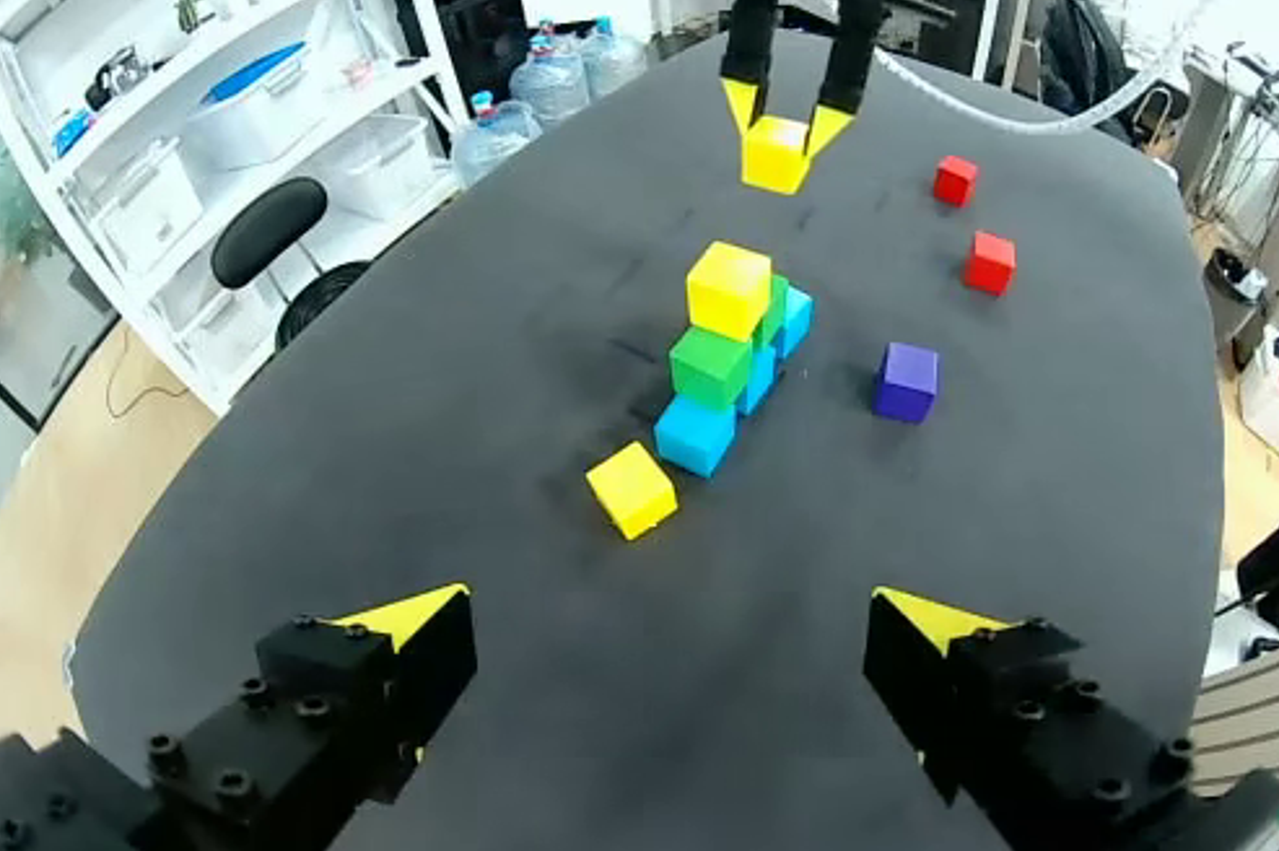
How wide is the yellow cube at (629, 486), so I know how far to open the claw?

About 3.3 centimetres

Let me know the depth of the yellow cube at (629, 486).

About 25.3 centimetres

Calculate the distance from the green cube at (709, 364) to the purple cube at (906, 385).

About 10.9 centimetres

How far is the green cube at (709, 364) from where the picture was taken?

About 25.1 centimetres

